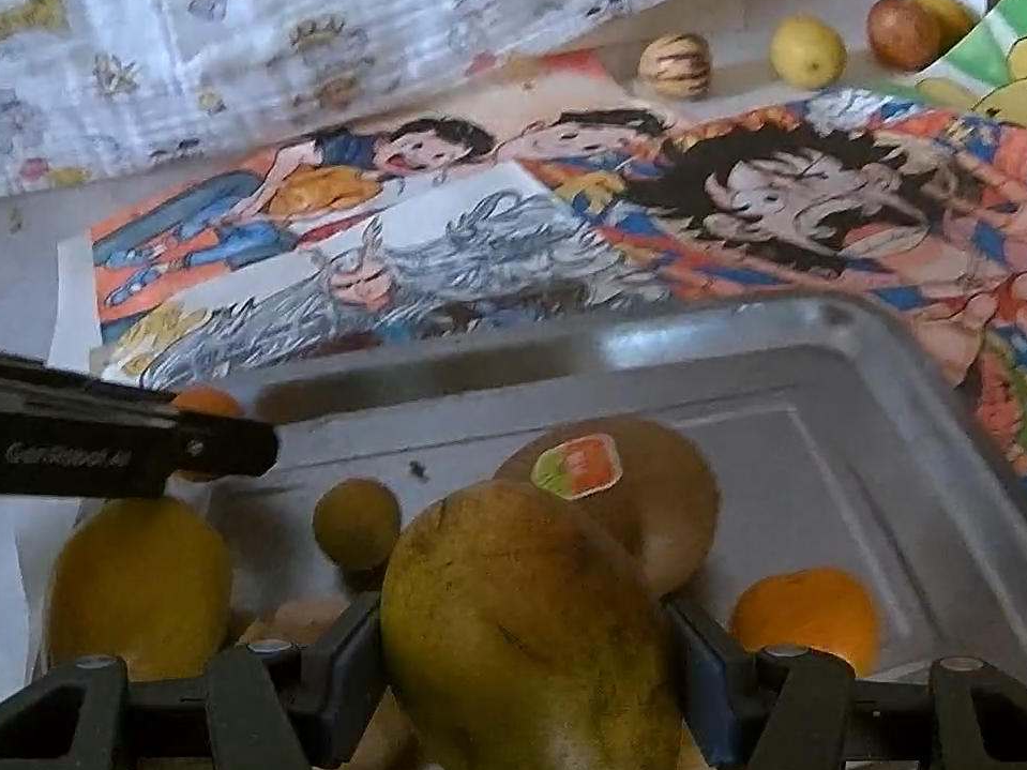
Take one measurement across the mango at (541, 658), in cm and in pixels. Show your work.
Real size: about 4.4 cm
Edge pixels: (389, 676), (671, 643)
Size in the image = sqrt((671 - 389)^2 + (676 - 643)^2) = 284 px
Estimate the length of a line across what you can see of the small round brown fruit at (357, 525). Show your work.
Real size: about 2.8 cm
Edge pixels: (327, 556), (391, 491)
Size in the image = sqrt((391 - 327)^2 + (556 - 491)^2) = 91 px
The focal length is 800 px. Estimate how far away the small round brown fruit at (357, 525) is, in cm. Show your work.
Depth = focal length * real size / size in the image = 800 * 2.8 / 91 = 24.6 cm
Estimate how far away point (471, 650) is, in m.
0.113
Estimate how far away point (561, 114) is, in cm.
53.0
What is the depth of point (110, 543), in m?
0.196
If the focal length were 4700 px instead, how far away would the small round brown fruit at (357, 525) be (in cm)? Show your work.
Depth = focal length * real size / size in the image = 4700 * 2.8 / 91 = 144.6 cm
